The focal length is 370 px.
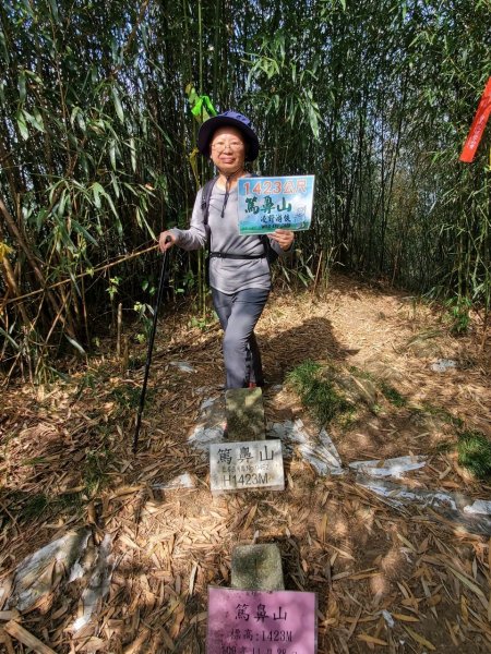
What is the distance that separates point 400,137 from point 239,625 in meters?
4.52

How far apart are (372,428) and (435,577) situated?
0.77 m

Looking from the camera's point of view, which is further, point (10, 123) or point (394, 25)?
point (394, 25)

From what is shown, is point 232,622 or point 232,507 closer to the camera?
point 232,622

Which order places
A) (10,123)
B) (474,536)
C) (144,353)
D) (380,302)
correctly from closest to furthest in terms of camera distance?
(474,536)
(10,123)
(144,353)
(380,302)

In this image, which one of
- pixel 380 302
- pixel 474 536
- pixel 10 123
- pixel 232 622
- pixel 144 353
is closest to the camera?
pixel 232 622

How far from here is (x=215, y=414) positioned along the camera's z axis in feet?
7.23

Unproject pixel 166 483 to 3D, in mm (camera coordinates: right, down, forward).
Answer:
(-375, 742, 1770)

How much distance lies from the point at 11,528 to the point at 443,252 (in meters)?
3.89

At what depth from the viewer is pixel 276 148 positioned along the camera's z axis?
312 cm

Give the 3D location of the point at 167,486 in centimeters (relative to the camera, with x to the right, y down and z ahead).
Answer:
(-37, 75, 175)

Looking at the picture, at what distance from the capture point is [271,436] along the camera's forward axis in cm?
199

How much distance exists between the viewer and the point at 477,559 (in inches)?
56.0

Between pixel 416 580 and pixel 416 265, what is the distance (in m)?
4.70

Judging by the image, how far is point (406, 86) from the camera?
140 inches

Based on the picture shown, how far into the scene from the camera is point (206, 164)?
110 inches

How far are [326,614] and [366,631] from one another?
5.2 inches

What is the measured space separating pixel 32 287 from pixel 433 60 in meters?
3.49

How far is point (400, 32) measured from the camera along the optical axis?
3.10 m

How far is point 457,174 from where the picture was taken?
9.52 ft

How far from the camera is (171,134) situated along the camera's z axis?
296cm

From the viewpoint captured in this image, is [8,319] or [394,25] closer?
[8,319]

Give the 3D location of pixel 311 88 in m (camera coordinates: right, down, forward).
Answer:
(0.47, -1.71, 2.68)
